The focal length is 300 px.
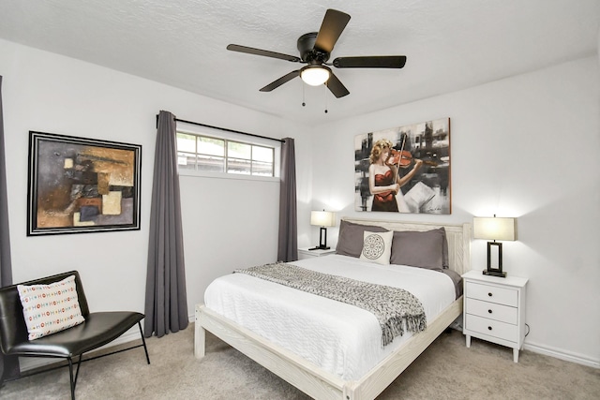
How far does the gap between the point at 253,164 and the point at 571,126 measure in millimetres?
3451

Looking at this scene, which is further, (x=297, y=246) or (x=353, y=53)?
(x=297, y=246)

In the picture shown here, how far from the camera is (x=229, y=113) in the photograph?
3.85 metres

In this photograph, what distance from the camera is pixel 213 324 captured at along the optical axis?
2508mm

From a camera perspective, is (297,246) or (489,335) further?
(297,246)

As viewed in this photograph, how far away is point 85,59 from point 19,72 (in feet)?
1.65

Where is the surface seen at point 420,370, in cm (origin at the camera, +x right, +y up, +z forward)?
(98, -139, 244)

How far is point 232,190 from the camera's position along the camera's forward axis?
151 inches

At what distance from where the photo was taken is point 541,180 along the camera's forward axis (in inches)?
111

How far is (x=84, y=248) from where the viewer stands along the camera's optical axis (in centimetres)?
275

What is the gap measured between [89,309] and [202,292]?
3.71 ft

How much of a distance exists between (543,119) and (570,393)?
2288mm

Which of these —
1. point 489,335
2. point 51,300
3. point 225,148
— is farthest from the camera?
point 225,148

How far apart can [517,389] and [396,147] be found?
2.65m

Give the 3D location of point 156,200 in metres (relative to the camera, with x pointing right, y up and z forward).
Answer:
(-1.50, 0.00, 3.11)

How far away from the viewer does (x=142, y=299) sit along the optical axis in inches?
122

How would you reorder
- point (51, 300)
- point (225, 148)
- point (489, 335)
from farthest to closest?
point (225, 148) > point (489, 335) > point (51, 300)

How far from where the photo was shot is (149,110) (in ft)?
10.4

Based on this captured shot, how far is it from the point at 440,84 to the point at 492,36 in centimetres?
90

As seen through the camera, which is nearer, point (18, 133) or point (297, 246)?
point (18, 133)

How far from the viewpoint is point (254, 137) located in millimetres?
4082

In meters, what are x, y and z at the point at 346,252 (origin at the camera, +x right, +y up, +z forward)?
(0.59, -0.67, 3.83)

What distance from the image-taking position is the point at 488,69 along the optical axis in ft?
9.30
